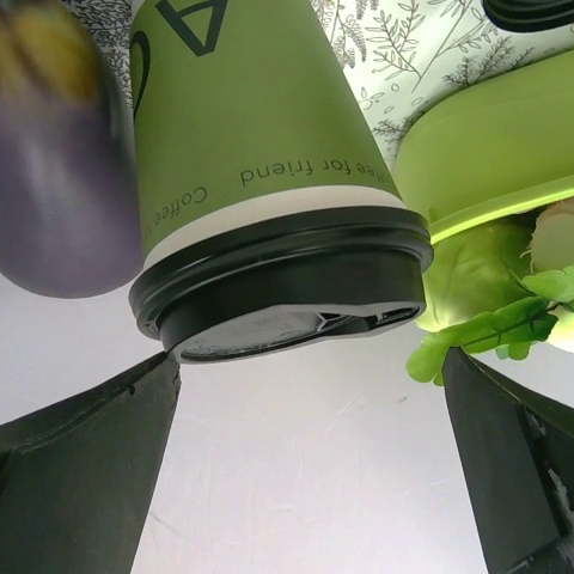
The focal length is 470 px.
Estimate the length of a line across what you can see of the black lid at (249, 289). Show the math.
True size: about 7.6 cm
Opposite edges: (134, 312), (432, 253)
Size in the image = sqrt((432 - 134)^2 + (312 - 253)^2) = 304 px
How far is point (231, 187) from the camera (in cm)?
10.6
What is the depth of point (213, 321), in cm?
10.4
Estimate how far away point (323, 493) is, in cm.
42.2
